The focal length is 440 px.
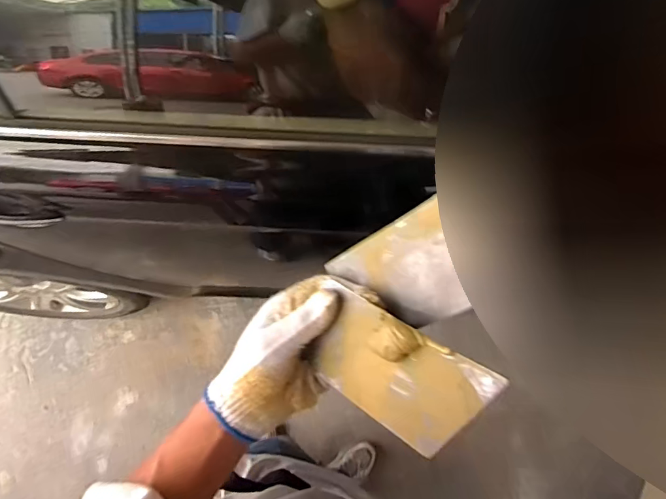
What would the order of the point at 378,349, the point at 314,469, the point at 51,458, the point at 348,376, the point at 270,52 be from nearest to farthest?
the point at 378,349
the point at 348,376
the point at 314,469
the point at 270,52
the point at 51,458

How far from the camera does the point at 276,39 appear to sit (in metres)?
0.98

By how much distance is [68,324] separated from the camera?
1554mm

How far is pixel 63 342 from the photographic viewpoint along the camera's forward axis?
153.3cm

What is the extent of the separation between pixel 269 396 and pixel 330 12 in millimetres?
759

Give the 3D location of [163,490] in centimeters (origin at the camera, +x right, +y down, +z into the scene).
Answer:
(-13.0, 18.4, 33.1)

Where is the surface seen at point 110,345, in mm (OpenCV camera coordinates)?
(-776, 336, 1508)

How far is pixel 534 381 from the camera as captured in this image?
138.9 centimetres

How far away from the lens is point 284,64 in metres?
1.04

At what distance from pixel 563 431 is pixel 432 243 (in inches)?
55.19

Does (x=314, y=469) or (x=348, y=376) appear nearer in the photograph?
(x=348, y=376)

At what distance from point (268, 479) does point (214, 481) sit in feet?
0.72

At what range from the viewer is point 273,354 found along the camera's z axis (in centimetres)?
31.7

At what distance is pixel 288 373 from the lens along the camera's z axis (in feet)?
1.10

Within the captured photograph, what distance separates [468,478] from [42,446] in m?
1.36

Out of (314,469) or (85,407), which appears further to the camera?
(85,407)

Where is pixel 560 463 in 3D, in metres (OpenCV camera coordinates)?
(0.707, 0.667, 1.383)

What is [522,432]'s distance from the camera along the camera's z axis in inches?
55.32

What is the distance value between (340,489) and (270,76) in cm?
89.1

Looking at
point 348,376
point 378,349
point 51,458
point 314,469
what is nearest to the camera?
point 378,349

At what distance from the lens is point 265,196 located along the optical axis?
1089 millimetres

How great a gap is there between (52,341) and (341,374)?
1.58 m
